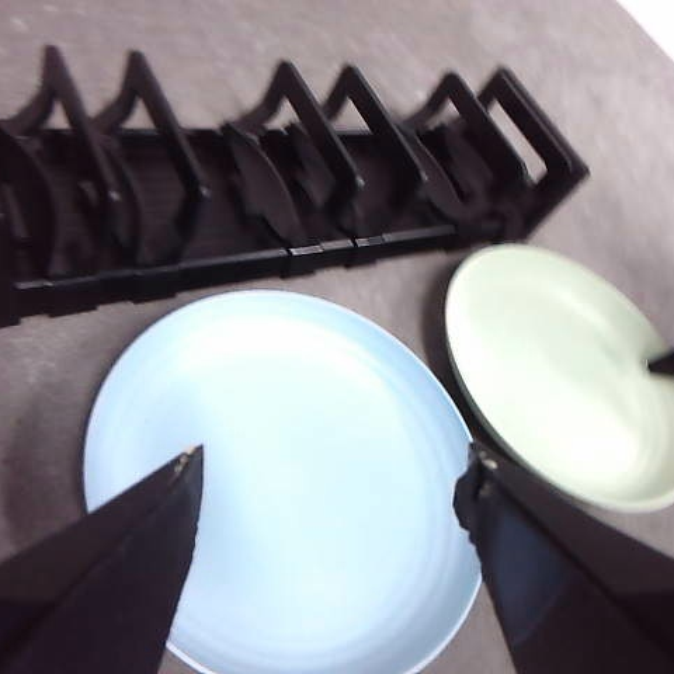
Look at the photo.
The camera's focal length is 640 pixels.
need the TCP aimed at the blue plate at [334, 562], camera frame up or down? down
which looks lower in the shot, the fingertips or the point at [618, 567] the point at [618, 567]
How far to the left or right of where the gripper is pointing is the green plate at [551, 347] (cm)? right: 15.6
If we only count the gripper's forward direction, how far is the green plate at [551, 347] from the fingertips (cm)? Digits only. 31.5
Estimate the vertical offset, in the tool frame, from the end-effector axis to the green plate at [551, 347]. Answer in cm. down: 9.6
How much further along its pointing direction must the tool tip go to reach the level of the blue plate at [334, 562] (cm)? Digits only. 13.6
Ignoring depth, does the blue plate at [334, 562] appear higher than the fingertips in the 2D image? no
